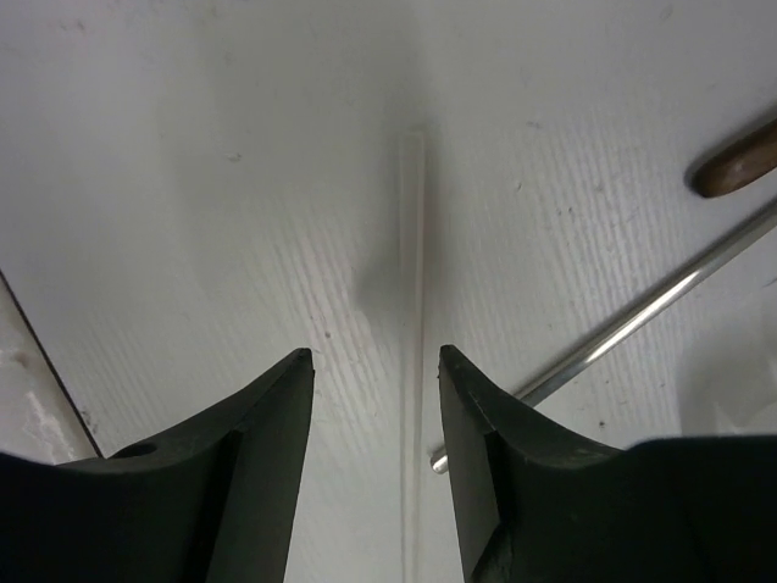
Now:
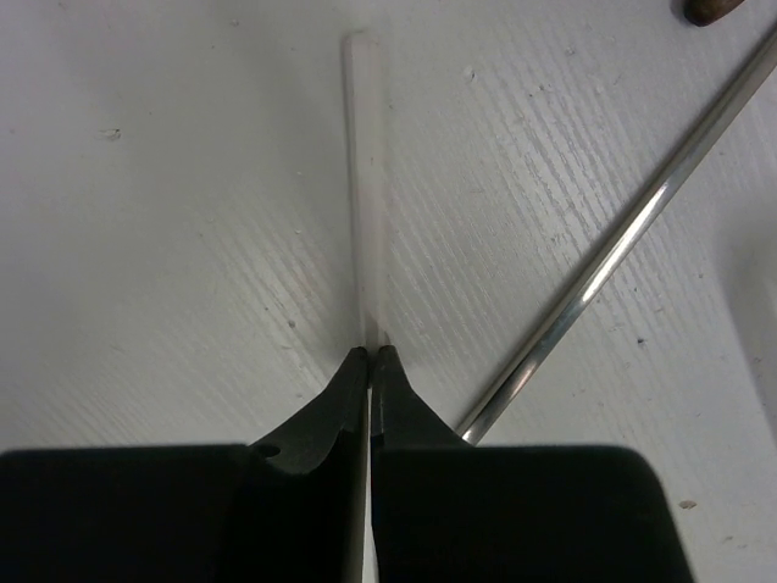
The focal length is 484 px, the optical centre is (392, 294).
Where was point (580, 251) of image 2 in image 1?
[570, 339]
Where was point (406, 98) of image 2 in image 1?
[464, 190]
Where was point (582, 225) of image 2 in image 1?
[577, 320]
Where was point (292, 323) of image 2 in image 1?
[328, 334]
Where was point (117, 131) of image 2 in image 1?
[238, 155]
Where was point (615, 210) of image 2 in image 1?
[606, 316]
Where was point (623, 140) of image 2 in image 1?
[625, 265]
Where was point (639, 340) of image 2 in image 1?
[601, 423]
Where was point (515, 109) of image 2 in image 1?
[546, 219]
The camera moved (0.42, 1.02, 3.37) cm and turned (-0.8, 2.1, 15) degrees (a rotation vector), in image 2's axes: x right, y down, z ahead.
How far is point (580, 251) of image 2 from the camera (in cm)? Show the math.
Same point in image 1: (570, 339)
Lens distortion: small
Corrected for the turn = (570, 339) rotated by (0.8, -2.1, -15) degrees = (555, 287)
Disparity in y = 287 - 251 = 36 px
Pixels from centre = 287 - 294 = -7 px
Depth = (focal length * move down - pixels from centre * move ahead) / disparity = (484 * 1.02 - (-7) * 3.37) / 36 = (493.68 - (-23.59)) / 36 = 517.27 / 36 = 14.4 cm
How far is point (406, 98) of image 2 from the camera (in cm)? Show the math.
Same point in image 1: (464, 190)
Lens distortion: small
Corrected for the turn = (464, 190) rotated by (0.8, -2.1, -15) degrees = (416, 171)
Disparity in y = 171 - 98 = 73 px
Pixels from centre = 171 - 294 = -123 px
Depth = (focal length * move down - pixels from centre * move ahead) / disparity = (484 * 1.02 - (-123) * 3.37) / 73 = (493.68 - (-414.51)) / 73 = 908.19 / 73 = 12.4 cm
